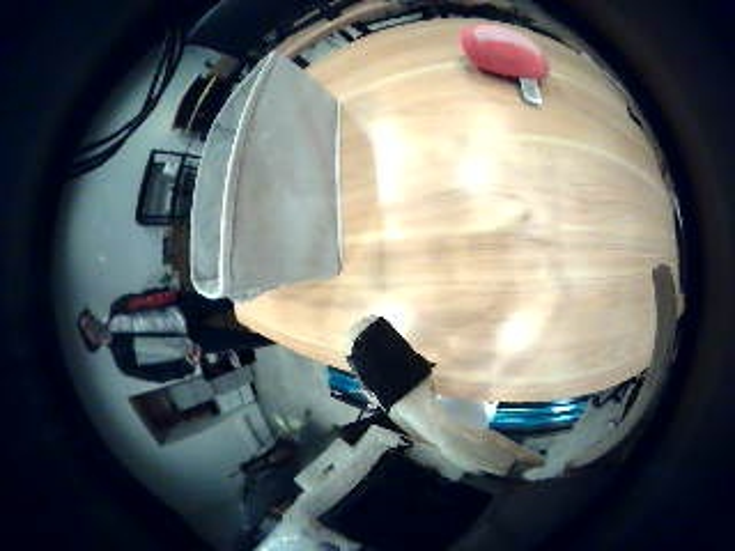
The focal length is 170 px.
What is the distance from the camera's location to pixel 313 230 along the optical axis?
0.649ft

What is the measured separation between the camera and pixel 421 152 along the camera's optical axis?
0.589 ft

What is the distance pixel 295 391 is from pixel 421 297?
222.8cm

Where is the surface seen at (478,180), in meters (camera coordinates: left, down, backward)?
(-0.123, -0.098, -0.152)

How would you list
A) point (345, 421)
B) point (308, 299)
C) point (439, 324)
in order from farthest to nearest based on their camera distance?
point (345, 421)
point (308, 299)
point (439, 324)

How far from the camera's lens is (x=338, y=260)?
0.789 ft

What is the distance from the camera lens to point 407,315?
204 mm

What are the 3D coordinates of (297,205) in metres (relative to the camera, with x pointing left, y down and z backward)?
(0.074, -0.072, -0.176)

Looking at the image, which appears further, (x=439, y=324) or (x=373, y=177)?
(x=373, y=177)

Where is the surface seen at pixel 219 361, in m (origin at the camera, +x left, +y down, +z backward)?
(1.917, 1.199, -1.663)

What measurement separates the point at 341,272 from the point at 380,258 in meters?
0.064

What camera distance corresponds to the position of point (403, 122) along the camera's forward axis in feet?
0.607

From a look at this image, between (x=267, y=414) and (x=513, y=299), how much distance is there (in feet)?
12.852

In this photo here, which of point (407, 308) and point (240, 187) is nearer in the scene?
point (240, 187)

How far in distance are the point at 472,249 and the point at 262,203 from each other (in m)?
0.212

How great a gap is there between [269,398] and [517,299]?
3.223m

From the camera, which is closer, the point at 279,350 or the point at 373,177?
the point at 373,177

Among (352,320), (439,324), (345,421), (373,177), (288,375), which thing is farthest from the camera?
(288,375)

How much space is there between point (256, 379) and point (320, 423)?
1448mm

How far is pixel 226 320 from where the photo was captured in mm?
1727

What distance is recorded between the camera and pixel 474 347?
0.542 feet

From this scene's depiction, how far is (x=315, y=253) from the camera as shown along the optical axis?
0.202m

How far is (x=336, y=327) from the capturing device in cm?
26.2
